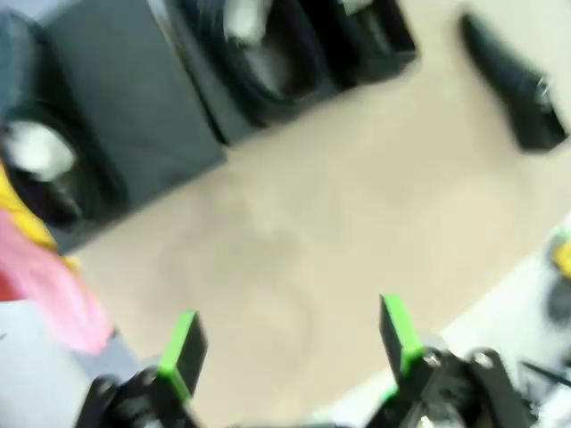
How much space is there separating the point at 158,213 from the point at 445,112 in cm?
41.2

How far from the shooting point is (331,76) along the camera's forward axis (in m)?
0.320

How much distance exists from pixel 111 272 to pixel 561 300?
3.234 ft

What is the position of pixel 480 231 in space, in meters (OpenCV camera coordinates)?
(0.292, 0.017, 0.431)

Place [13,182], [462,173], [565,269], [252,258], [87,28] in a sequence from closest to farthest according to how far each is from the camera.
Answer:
[13,182] < [87,28] < [252,258] < [462,173] < [565,269]

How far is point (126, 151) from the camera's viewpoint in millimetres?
289

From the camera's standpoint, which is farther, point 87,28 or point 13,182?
point 87,28

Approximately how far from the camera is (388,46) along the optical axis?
27.7cm

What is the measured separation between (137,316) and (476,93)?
0.585 meters

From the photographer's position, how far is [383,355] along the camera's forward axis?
0.424 meters

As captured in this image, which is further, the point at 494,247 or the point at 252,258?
the point at 494,247

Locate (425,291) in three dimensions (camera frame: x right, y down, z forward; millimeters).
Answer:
(195, 101, 425)

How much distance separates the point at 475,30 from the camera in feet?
1.233

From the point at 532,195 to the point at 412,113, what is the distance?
273 mm

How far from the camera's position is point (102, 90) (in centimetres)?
26.5

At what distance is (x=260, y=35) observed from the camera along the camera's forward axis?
0.876 ft

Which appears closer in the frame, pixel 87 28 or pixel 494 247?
pixel 87 28

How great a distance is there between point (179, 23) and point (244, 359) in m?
0.402

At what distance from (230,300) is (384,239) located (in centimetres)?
21.2

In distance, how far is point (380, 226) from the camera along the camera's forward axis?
40.8 cm

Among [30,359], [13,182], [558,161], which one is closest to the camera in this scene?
[13,182]

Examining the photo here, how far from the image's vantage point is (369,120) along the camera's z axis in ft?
1.302

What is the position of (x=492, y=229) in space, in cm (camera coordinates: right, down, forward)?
(31.8, 1.5, 43.4)
